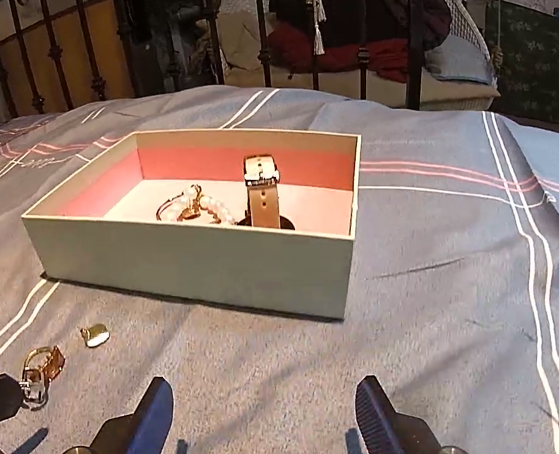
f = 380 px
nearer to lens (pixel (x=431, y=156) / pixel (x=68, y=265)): Pixel (x=68, y=265).
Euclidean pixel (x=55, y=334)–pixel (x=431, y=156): 34.5 cm.
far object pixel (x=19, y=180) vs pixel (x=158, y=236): Pixel (x=19, y=180).
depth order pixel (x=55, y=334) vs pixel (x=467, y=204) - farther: Pixel (x=467, y=204).
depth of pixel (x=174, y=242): 18.0 cm.
